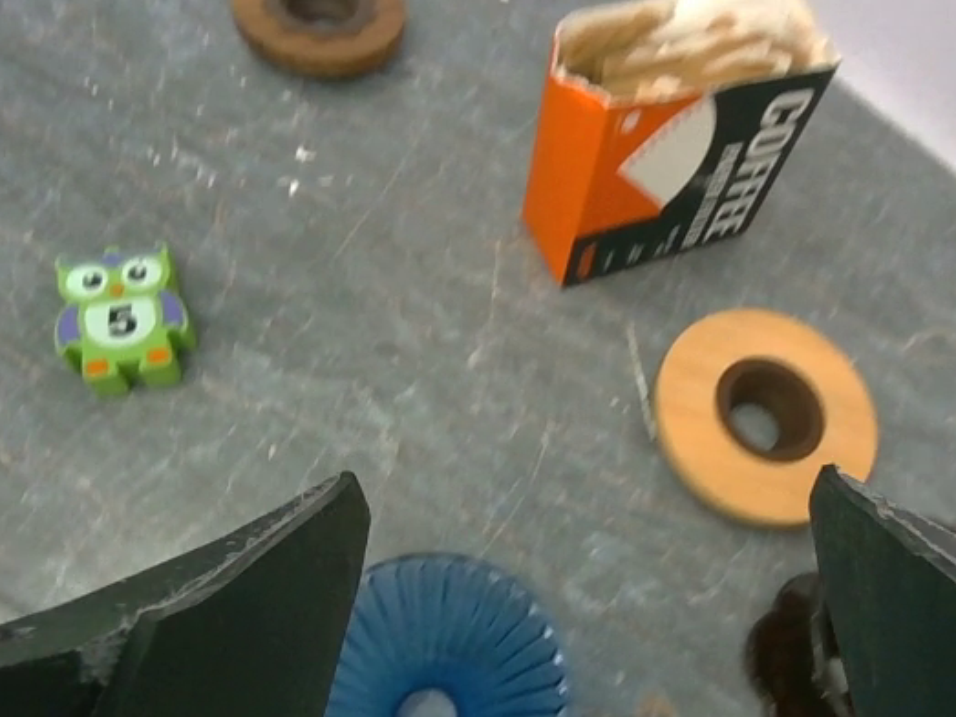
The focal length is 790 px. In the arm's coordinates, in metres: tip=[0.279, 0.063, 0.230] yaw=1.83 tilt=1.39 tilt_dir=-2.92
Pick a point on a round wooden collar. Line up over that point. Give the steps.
Round wooden collar: pixel (746, 357)
Where the gripper would land: (482, 664)
Gap right in the picture ≈ 0.128 m
Gap up in the picture ≈ 0.165 m
Picture right, in the arm's axes = (cos(yaw), sin(yaw)) = (cos(1.83), sin(1.83)) = (-0.256, 0.967)
Picture up, in the arm's axes = (-sin(yaw), cos(yaw)) = (-0.967, -0.256)
Move = gap right * picture right + gap up * picture up = 0.128 * (-0.256, 0.967) + 0.165 * (-0.967, -0.256) = (-0.192, 0.082) m
Target = tip + move = (0.279, 0.063) + (-0.192, 0.082) = (0.087, 0.145) m
Distance to move = sqrt((-0.192)^2 + 0.082^2) = 0.209 m
Lined up to begin with (within 0.02 m)? 0.209 >= 0.02, so no
